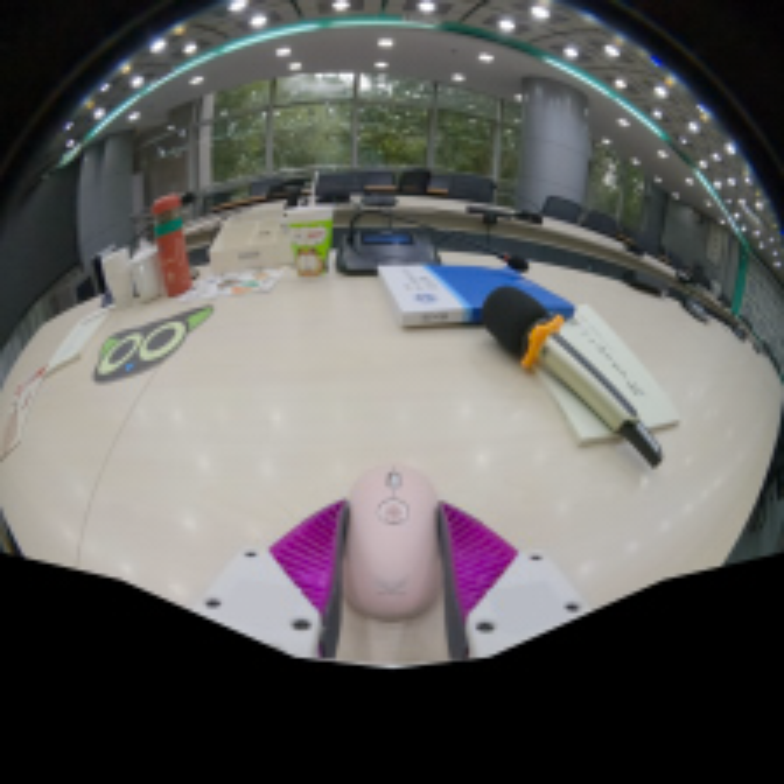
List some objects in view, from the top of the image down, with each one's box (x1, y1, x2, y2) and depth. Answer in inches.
- black chair: [399, 168, 430, 196], 91.4 in
- black chair: [448, 175, 497, 203], 97.6 in
- black chair: [427, 175, 452, 196], 136.2 in
- black chair: [248, 178, 284, 200], 126.7 in
- black chair: [203, 189, 234, 210], 130.8 in
- red bottle: [150, 192, 192, 298], 15.2 in
- black chair: [542, 196, 581, 224], 101.2 in
- black chair: [581, 210, 620, 238], 110.3 in
- blue and white book: [378, 266, 574, 326], 16.2 in
- black foam microphone: [483, 287, 662, 466], 12.3 in
- white paper notebook: [536, 304, 679, 444], 15.9 in

